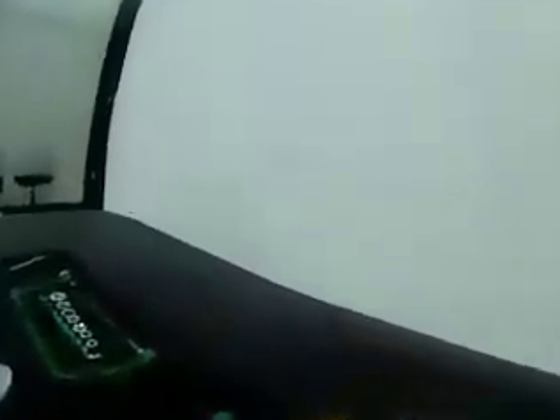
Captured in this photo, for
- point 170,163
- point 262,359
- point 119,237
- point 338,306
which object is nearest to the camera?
point 262,359

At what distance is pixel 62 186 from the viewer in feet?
2.753

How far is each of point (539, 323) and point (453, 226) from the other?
13.1 centimetres

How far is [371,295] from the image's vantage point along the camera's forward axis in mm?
398

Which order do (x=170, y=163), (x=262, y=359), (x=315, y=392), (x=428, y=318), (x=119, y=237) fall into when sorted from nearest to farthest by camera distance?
(x=315, y=392), (x=262, y=359), (x=428, y=318), (x=119, y=237), (x=170, y=163)

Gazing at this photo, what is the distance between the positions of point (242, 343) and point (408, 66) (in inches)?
12.51

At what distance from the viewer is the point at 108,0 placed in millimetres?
785

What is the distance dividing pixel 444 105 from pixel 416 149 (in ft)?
0.181

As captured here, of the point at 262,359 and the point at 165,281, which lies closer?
the point at 262,359

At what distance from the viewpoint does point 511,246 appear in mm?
298

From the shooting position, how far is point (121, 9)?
814 mm

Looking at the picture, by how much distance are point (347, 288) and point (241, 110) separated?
296 mm

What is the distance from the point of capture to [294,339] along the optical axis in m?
0.288

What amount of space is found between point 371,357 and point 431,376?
5.0 centimetres

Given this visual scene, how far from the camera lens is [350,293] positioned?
0.417 meters

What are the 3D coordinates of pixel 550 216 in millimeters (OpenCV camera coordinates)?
(239, 0, 272)

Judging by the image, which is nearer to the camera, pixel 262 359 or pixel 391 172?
pixel 262 359

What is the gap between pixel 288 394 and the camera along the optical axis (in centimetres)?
20.2

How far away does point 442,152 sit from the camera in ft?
1.127

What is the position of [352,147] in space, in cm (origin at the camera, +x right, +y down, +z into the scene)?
(7.9, -7.1, 41.2)

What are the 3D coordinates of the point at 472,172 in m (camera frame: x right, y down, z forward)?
(0.181, -0.040, 0.323)

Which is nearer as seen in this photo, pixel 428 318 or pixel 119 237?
pixel 428 318

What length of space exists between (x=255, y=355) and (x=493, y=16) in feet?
1.259
